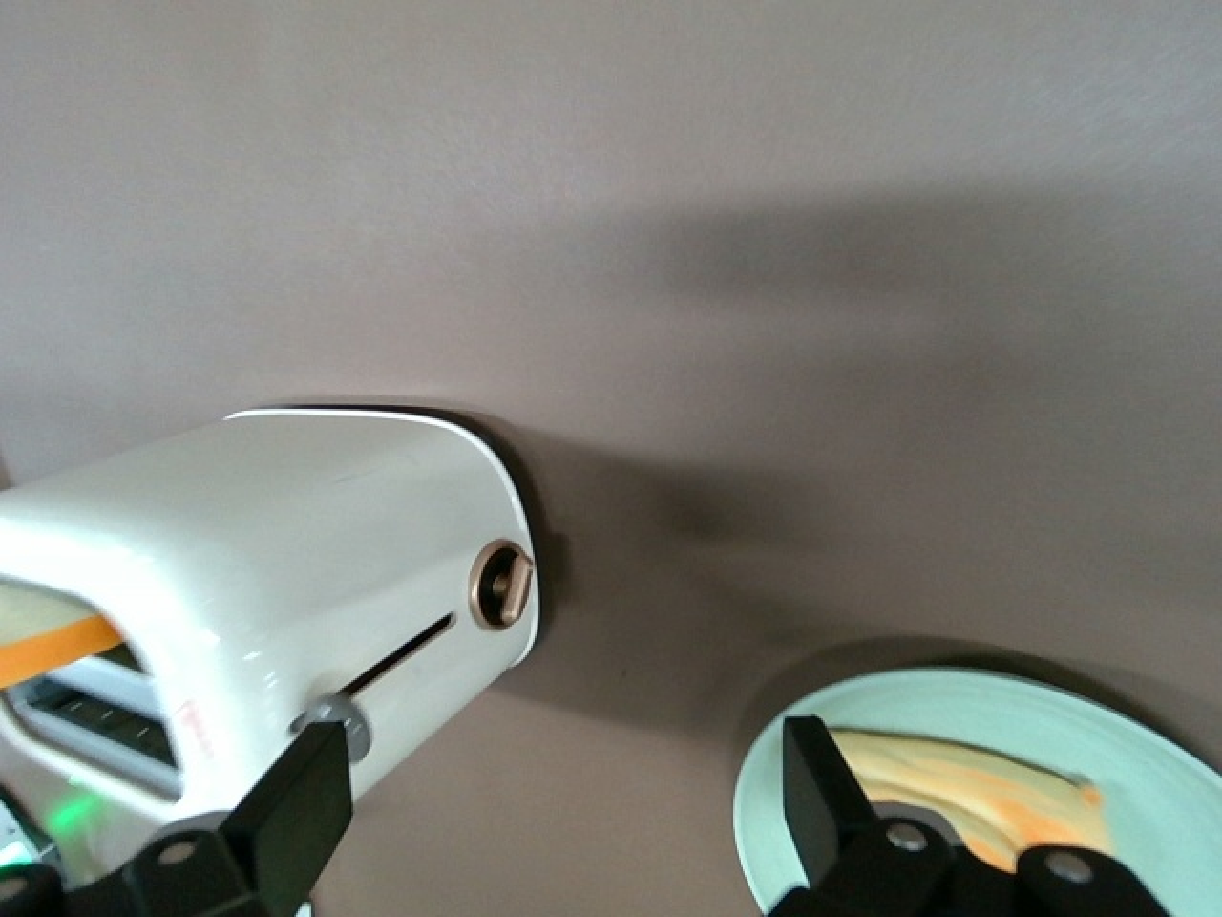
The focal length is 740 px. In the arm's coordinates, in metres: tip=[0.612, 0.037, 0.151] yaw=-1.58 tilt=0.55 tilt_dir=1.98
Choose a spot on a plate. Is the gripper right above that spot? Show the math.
Plate: at (1159, 793)
Where the gripper would land: (796, 473)
Offset right in the picture ≈ 0.135 m
Offset up in the picture ≈ -0.095 m
Picture right, in the arm's axes = (cos(yaw), sin(yaw)) = (cos(-1.58), sin(-1.58)) = (-0.009, -1.000)
Picture up, in the arm's axes = (-sin(yaw), cos(yaw)) = (1.000, -0.009)
Move = offset right × picture right + offset up × picture up = 0.135 × (-0.009, -1.000) + (-0.095) × (1.000, -0.009) = (-0.096, -0.134) m
Goal = tip + move = (0.612, 0.037) + (-0.096, -0.134) = (0.516, -0.097) m
Length of the move = √((-0.096)² + (-0.134)²) = 0.165 m
Lined up (within 0.02 m)? 0.165 ≥ 0.02, so no
